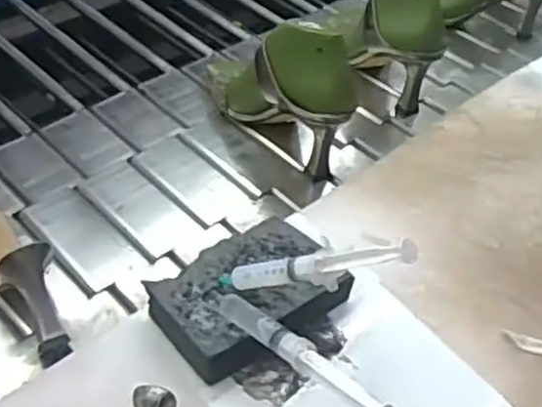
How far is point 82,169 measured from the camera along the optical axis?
2.411 feet

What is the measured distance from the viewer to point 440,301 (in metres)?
0.59

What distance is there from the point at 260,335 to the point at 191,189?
11.21 inches

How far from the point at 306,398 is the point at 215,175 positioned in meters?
0.31

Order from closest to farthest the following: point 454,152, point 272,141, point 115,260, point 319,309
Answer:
1. point 319,309
2. point 115,260
3. point 454,152
4. point 272,141

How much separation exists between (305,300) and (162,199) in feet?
0.79

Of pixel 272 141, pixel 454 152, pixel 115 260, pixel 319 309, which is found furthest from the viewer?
pixel 272 141

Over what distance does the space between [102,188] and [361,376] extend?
1.090 ft

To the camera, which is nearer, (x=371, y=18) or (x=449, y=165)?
(x=449, y=165)

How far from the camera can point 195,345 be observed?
49.7 cm

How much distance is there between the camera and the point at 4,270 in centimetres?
56.9

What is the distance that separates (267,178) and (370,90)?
22.6cm

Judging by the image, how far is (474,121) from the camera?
0.77 meters

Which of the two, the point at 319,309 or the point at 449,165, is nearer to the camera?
the point at 319,309

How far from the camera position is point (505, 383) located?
53.4cm

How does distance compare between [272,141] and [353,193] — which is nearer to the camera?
[353,193]

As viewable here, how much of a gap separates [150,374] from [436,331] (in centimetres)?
21.8

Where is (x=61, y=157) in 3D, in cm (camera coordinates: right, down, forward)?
(-21.2, -4.6, 74.3)

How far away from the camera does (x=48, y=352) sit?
56.8 cm

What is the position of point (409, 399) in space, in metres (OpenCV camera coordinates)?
(0.098, 0.139, 0.523)

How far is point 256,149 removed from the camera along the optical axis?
2.590 feet

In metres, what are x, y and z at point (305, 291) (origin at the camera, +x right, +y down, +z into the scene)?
(0.025, 0.064, 0.532)

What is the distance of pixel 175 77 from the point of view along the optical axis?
0.86 metres
